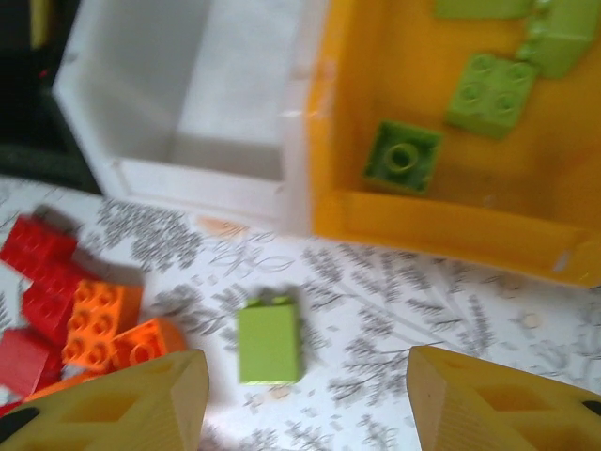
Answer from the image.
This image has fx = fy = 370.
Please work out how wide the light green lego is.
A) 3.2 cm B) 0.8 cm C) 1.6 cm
A) 3.2 cm
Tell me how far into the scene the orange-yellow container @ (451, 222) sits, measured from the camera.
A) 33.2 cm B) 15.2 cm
B) 15.2 cm
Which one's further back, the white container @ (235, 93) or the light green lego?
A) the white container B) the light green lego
A) the white container
